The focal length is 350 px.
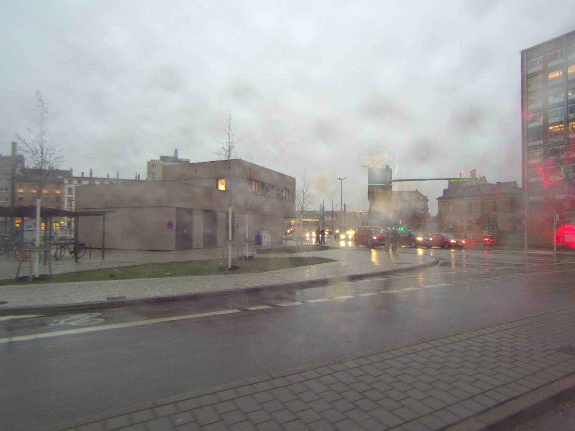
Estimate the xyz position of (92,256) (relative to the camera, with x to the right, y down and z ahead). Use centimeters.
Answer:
(-1016, 208, 1831)

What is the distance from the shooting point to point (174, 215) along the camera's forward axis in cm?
2381

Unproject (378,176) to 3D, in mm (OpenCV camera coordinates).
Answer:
(6850, -2799, 26671)

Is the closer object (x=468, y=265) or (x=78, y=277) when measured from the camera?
(x=78, y=277)

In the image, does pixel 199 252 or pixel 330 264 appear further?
pixel 199 252

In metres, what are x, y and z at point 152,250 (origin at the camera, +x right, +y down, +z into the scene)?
(-8.97, 2.25, 23.33)

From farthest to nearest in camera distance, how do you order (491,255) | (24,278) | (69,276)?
(491,255) > (69,276) > (24,278)

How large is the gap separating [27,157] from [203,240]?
1706 cm

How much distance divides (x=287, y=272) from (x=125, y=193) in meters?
18.0

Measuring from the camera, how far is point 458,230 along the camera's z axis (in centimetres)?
5931

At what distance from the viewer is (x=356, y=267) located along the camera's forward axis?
12700mm

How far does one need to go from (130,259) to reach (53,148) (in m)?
7.99

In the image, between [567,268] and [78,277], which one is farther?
[567,268]

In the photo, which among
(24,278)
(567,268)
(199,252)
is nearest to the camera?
(24,278)

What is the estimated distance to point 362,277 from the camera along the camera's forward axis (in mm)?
10515

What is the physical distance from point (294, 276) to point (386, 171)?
18670 mm

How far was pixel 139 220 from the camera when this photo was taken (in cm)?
2405

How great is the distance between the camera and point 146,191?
23.9 meters

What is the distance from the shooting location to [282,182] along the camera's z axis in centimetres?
4022

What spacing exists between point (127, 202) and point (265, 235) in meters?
14.2

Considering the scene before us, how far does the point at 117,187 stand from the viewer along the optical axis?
24945 millimetres

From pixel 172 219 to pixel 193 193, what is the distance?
3.08 metres

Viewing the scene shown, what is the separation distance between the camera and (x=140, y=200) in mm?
24053
